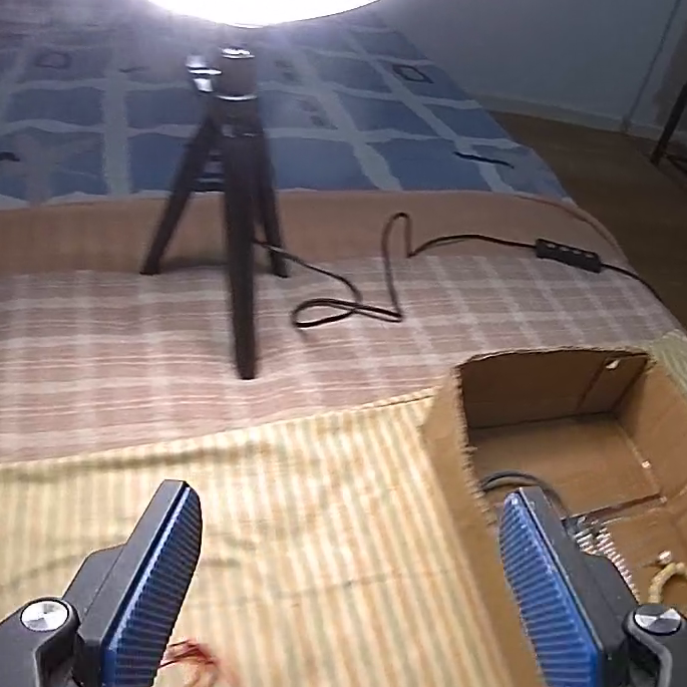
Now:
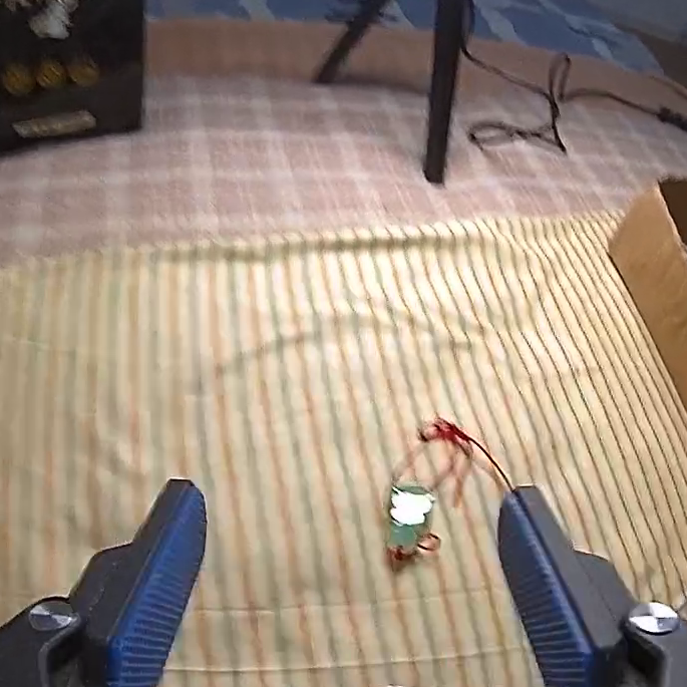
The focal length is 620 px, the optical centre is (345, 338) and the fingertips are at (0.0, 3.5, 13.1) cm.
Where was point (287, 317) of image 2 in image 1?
[62, 539]
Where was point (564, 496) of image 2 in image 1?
out of view
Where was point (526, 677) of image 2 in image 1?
out of view
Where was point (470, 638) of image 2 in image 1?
out of view
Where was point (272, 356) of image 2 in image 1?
[44, 577]
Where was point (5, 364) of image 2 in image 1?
out of view
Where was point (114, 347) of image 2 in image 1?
out of view
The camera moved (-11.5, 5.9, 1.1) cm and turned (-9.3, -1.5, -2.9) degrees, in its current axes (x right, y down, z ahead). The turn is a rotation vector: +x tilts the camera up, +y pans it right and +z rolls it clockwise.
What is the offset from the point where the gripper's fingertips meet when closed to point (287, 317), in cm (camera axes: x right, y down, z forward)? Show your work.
Same point in image 1: (62, 539)
Lens distortion: too large to triangulate
Depth ≈ 28.9 cm
Right of the camera = (x - centre x) · depth / focal length = (287 - 345) · 28.9 / 620 = -2.7 cm
Down from the camera = (y - centre y) · depth / focal length = (317 - 338) · 28.9 / 620 = -1.0 cm
Offset = (right, down, depth) - fingertips = (-2.7, -1.0, 28.9) - (0.0, 3.5, 13.1) = (-2.7, -4.5, 15.8) cm
Between the fingers? no
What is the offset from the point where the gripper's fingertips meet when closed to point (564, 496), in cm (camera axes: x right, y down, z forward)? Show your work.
Same point in image 1: out of view, so can't triangulate
Depth ≈ 26.3 cm
Right of the camera ≈ 9.9 cm
Down from the camera ≈ 7.2 cm
Offset = (right, down, depth) - fingertips = (9.9, 7.2, 26.3) - (0.0, 3.5, 13.1) = (9.9, 3.7, 13.2) cm
Between the fingers? no
